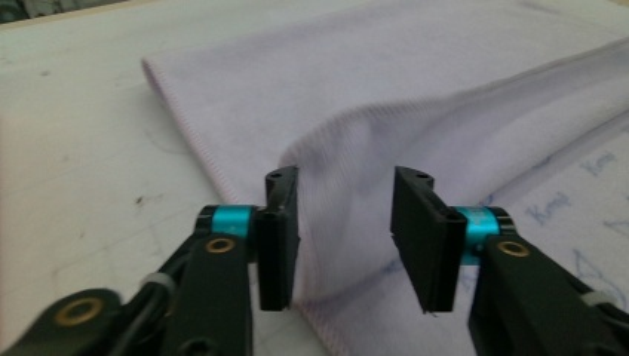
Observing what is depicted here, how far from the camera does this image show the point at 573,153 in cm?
18.7

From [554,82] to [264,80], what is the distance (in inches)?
7.91

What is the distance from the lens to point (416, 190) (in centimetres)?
8.7

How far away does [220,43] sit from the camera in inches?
9.79

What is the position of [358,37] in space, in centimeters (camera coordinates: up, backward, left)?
(12.0, -27.5, -3.7)

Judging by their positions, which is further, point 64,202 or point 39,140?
point 39,140

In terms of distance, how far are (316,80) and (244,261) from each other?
18.6 cm

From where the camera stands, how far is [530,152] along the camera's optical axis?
0.179m

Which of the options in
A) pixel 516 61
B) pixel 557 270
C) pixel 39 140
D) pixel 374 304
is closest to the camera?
pixel 557 270

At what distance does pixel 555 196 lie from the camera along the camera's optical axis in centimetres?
16.5

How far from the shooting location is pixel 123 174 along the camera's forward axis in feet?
0.551

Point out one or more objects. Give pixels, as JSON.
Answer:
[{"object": "towel", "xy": [386, 95]}]

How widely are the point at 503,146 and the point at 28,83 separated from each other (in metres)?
0.308

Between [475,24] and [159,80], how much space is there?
0.281m

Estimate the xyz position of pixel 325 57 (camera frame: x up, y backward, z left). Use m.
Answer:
(0.095, -0.252, -0.009)

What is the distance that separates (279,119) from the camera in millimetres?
200

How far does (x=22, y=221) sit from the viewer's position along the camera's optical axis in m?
0.147

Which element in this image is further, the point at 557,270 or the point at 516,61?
the point at 516,61
